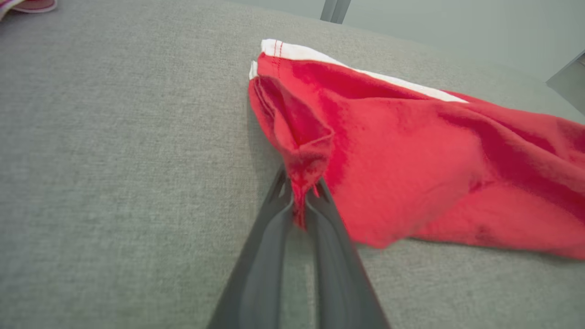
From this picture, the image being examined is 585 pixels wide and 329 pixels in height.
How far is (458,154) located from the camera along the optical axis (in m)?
0.146

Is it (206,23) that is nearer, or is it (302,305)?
(302,305)

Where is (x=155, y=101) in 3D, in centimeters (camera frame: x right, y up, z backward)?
(-8.7, 3.6, -14.1)

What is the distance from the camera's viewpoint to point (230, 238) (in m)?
0.108

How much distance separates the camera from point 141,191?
0.110m

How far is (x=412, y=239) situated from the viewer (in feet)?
0.433

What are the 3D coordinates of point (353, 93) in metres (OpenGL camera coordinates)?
(0.048, 0.050, -0.171)

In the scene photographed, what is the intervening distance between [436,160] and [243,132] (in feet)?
0.412

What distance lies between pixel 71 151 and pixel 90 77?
60 mm

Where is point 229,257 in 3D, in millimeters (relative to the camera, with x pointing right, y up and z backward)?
(-29, -46, -103)

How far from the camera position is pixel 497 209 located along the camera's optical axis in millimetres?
145

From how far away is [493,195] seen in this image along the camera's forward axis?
0.151 metres

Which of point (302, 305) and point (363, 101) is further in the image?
point (363, 101)

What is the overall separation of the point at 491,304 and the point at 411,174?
0.285ft

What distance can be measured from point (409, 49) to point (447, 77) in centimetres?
6.6

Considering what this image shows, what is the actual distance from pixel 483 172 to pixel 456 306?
0.301 ft

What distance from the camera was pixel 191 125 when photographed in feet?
0.449

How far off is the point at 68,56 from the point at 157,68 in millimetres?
60

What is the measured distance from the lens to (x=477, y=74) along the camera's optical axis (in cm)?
31.8

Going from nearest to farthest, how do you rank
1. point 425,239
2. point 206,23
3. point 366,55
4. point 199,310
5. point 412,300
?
point 199,310 < point 412,300 < point 425,239 < point 206,23 < point 366,55

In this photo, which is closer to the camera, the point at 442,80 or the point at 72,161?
the point at 72,161

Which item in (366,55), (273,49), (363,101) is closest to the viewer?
(363,101)

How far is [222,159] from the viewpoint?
0.129m
